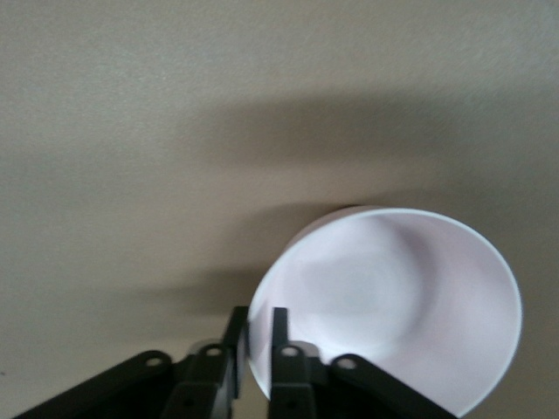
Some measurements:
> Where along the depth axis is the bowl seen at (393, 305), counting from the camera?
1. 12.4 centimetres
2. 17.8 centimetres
2.
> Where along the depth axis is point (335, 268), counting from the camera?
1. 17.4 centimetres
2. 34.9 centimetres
1.
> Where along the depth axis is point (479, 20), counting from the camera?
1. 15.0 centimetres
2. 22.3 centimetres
1.
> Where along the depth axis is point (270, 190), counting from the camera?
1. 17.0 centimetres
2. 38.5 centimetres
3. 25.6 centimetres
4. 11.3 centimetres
1.
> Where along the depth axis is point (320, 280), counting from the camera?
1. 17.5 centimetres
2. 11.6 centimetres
1.
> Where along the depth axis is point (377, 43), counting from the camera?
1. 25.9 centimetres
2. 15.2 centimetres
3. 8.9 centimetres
2.
